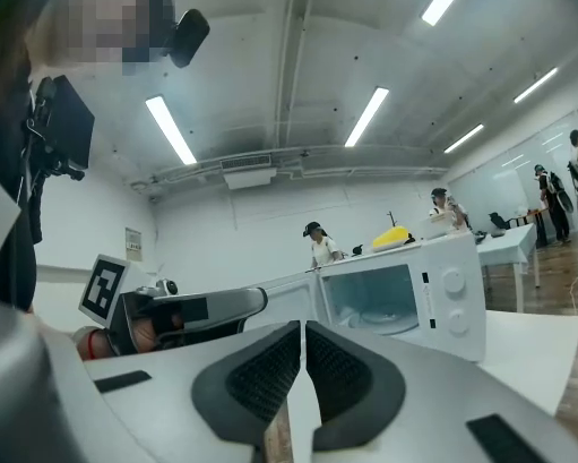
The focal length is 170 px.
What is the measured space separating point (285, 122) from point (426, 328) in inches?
129.48

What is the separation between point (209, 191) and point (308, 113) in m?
2.551

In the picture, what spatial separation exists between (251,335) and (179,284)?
3848 millimetres

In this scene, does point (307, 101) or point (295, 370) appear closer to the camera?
point (295, 370)

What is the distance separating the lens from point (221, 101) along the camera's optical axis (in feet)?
6.882

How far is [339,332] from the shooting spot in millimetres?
84

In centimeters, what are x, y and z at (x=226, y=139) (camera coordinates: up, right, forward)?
(166.1, -113.9, 283.7)

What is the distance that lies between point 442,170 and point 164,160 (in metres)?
6.768

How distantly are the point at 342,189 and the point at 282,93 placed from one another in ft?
7.895

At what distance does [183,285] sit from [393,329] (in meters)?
3.722

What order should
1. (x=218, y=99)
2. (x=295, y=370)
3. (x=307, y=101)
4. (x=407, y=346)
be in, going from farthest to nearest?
(x=307, y=101) → (x=218, y=99) → (x=295, y=370) → (x=407, y=346)

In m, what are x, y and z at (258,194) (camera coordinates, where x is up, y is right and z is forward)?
(0.814, -0.667, 3.656)

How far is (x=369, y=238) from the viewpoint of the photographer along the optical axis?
11.840 feet

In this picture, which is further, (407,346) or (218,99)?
(218,99)

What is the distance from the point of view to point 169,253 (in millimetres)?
3204

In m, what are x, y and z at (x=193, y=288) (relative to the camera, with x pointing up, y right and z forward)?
(-1.100, -1.910, 3.073)

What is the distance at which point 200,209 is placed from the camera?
3.468m

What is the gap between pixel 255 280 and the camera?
3.223 m

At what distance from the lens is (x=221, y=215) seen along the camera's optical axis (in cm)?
347.7

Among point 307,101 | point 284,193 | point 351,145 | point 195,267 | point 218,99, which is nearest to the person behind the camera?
point 218,99

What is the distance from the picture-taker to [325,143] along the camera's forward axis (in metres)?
3.412

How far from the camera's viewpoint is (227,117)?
7.862ft

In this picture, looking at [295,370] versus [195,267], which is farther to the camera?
[195,267]
